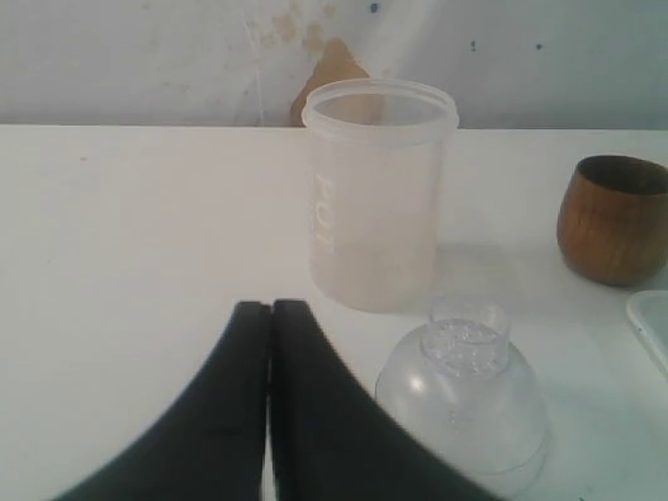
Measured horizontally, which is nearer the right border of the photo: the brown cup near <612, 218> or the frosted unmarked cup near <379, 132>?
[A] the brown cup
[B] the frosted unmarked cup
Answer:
[A] the brown cup
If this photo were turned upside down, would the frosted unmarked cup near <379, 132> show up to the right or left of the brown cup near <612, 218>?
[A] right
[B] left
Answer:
[A] right
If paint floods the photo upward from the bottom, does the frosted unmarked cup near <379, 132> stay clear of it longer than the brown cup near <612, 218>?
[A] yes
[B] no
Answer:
[A] yes
